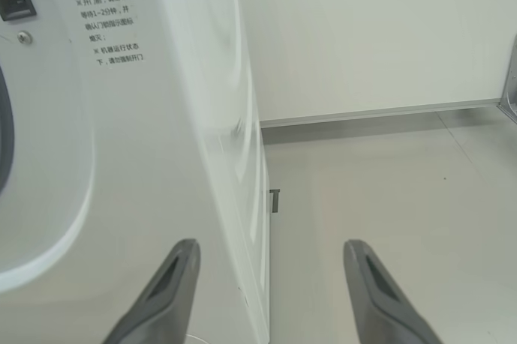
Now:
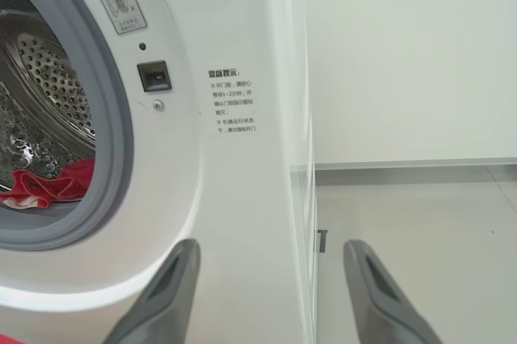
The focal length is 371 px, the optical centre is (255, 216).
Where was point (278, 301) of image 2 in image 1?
[209, 265]
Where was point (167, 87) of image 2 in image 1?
[30, 12]
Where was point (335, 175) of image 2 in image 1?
[285, 132]
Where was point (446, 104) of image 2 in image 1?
[394, 48]
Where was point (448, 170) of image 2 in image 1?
[400, 120]
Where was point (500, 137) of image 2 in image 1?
[449, 81]
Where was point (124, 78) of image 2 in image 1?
out of view
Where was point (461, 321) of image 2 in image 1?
[415, 270]
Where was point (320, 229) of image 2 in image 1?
[272, 189]
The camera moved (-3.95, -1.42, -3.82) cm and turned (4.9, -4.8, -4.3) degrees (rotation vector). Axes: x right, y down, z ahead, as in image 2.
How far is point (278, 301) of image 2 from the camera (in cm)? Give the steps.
Match in image 1: (209, 265)
Lens distortion: small
With the camera's turn undone = (209, 265) rotated by (-4.9, 4.8, 4.3) degrees = (235, 295)
Shift in x = 235 - 278 = -43 px
Pixels from centre = 235 - 255 = -20 px
Depth = (focal length * move right - pixels from centre * move ahead) / shift = (371 * (-3.95) - (-20) * (-3.82)) / (-43) = (-1465.45 - 76.4) / (-43) = -1541.85 / (-43) = 35.9 cm
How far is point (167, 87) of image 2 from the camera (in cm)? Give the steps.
Match in image 1: (30, 12)
Lens distortion: too large to triangulate
Depth ~ 26.8 cm
